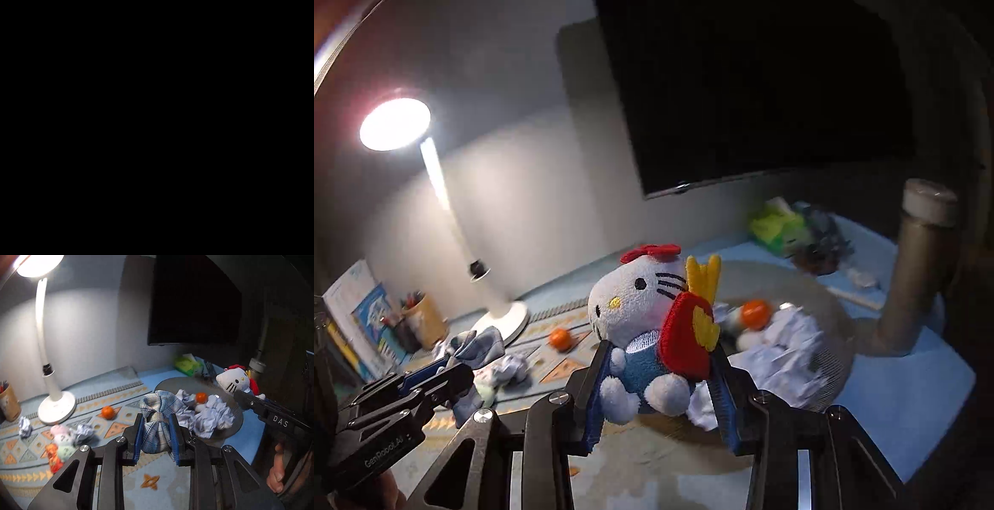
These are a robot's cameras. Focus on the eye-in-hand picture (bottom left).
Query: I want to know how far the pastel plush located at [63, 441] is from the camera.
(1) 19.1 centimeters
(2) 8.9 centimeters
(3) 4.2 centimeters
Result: (1) 19.1 centimeters
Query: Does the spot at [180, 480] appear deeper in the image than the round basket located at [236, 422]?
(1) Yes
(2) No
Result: (2) No
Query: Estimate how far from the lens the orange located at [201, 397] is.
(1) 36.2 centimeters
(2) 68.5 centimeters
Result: (1) 36.2 centimeters
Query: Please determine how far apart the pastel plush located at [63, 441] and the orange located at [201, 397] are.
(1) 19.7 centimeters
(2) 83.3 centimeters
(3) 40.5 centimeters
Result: (3) 40.5 centimeters
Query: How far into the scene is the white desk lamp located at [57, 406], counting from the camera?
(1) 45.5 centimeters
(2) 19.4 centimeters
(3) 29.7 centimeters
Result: (3) 29.7 centimeters
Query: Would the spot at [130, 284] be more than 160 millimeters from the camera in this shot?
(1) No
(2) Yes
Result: (2) Yes
